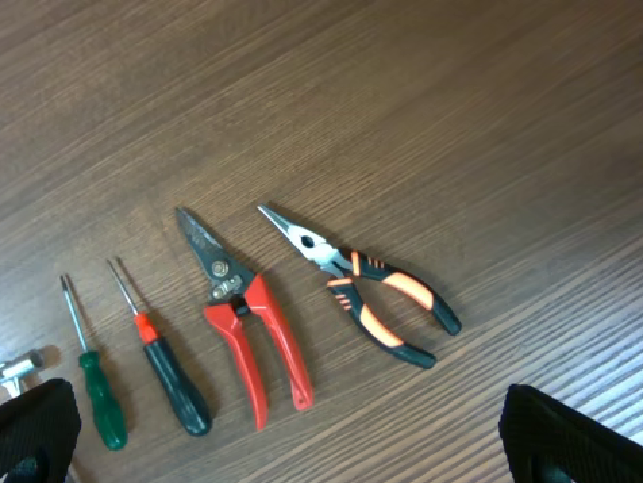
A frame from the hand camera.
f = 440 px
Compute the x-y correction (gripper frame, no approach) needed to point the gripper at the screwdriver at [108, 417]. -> left: 131 millimetres / down: 175 millimetres
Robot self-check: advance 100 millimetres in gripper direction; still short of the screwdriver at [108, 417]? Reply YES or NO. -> YES
